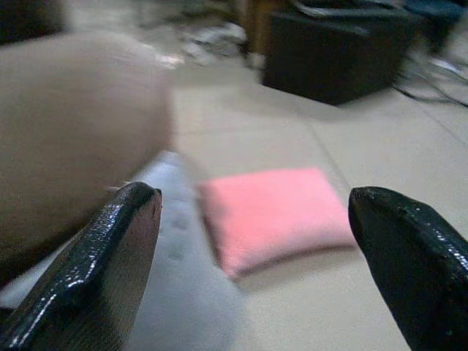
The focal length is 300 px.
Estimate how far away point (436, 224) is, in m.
0.069
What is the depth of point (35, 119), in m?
0.465
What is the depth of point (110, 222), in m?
0.071
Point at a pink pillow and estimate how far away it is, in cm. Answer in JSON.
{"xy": [268, 216], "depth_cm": 66.6}
